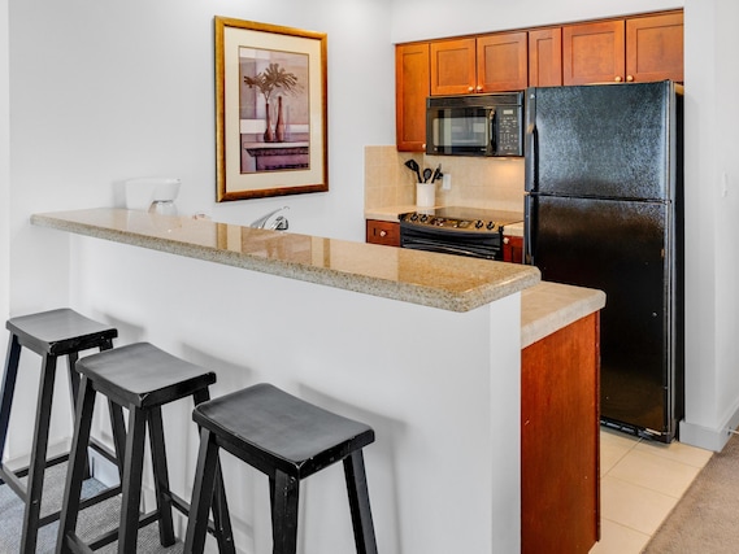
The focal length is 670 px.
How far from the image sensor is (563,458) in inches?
73.4

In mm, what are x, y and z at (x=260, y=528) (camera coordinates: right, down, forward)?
(-336, 775, 2068)

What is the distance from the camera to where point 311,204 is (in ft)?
13.3

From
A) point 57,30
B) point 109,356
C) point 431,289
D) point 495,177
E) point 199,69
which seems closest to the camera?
point 431,289

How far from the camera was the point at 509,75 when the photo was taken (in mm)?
3950

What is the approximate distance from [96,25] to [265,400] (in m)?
2.00

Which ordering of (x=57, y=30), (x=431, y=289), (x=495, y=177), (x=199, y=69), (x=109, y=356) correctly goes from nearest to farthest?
(x=431, y=289), (x=109, y=356), (x=57, y=30), (x=199, y=69), (x=495, y=177)

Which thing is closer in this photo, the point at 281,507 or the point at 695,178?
the point at 281,507

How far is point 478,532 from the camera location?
1.50m

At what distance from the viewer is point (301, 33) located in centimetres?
380

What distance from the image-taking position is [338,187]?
13.8ft

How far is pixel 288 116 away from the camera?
3.80 meters

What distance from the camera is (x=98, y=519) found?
2472 millimetres

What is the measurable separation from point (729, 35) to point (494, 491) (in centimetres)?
260

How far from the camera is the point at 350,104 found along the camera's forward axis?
4.22 meters

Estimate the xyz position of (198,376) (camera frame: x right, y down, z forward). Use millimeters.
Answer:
(-490, 286, 1921)

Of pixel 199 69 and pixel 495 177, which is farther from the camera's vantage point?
pixel 495 177

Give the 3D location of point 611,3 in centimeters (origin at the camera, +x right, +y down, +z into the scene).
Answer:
(125, -141, 347)

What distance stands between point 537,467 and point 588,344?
1.50 feet

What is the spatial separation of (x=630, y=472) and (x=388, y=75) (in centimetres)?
288

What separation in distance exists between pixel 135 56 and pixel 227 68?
538 mm

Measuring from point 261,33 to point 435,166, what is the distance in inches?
65.3

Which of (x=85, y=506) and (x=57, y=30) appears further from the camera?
(x=57, y=30)
